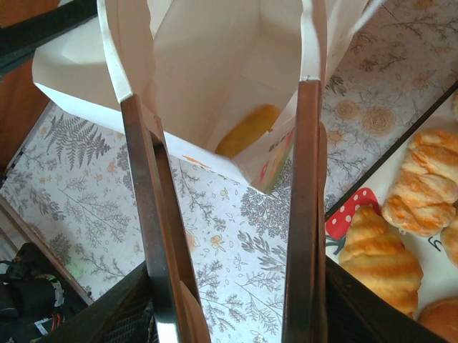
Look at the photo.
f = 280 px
### Would the yellow pastry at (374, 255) appear on the left or right if this photo were shown unmirrored? Format: JSON
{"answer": "right"}

### After spinning the image a half circle, would the tan bun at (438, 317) lie right or left of centre? Format: JSON
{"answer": "left"}

### If this photo were mirrored left to right, would the tan bun end up on the left half? Format: JSON
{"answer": "yes"}

